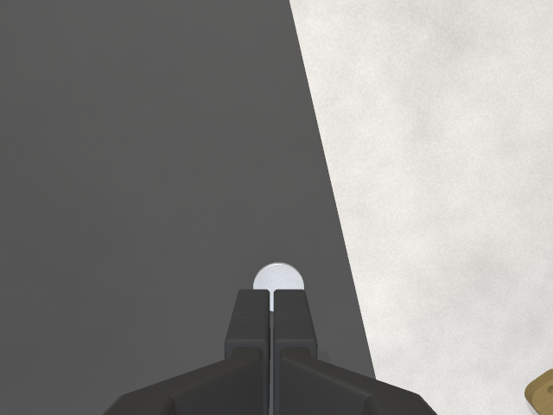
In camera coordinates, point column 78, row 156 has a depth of 4.2 inches.
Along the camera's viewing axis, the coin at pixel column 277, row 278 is 4.5 inches out.
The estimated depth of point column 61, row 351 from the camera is 4.7 inches.
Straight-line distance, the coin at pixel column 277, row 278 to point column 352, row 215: 1.5 inches.
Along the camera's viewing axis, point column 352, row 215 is 4.4 inches out.
